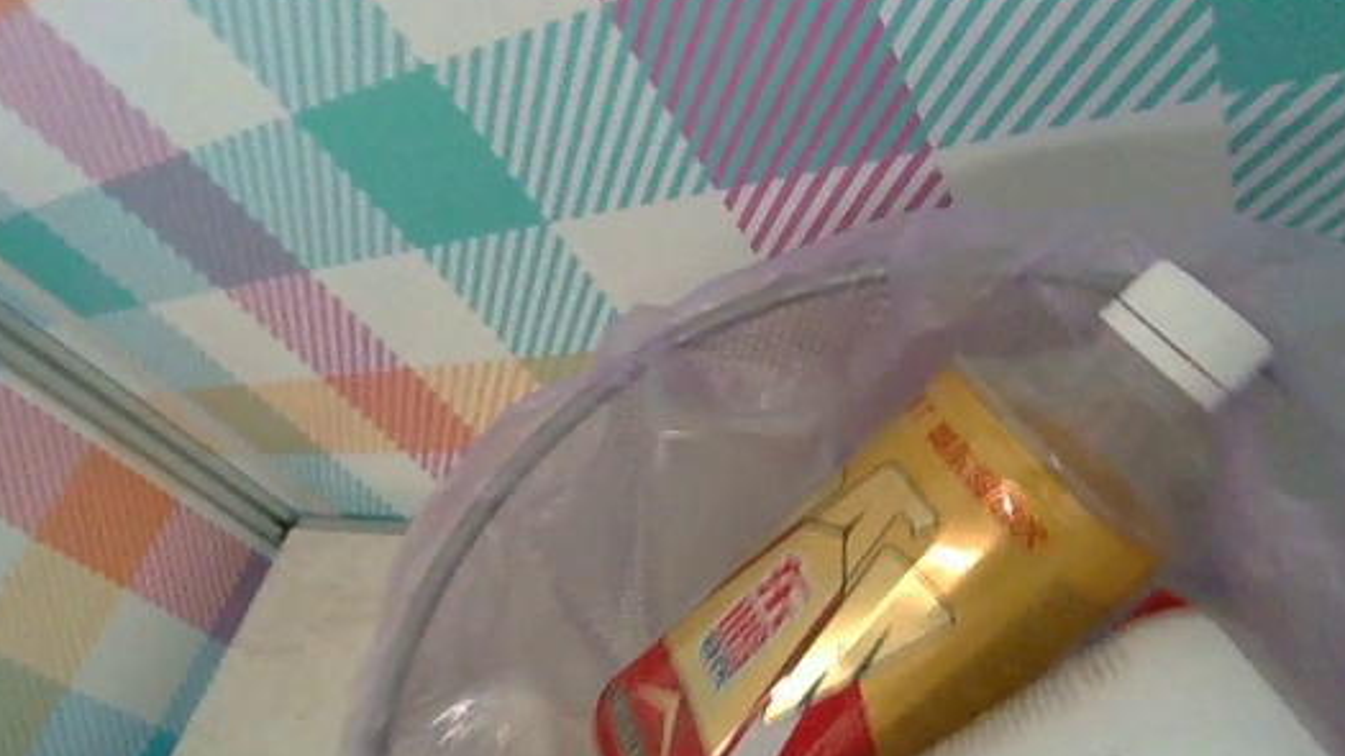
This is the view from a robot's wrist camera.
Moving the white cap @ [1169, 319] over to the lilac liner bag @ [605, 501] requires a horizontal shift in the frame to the left.
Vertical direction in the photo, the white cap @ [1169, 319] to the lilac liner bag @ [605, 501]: down.
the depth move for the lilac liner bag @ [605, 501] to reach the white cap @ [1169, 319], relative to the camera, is closer
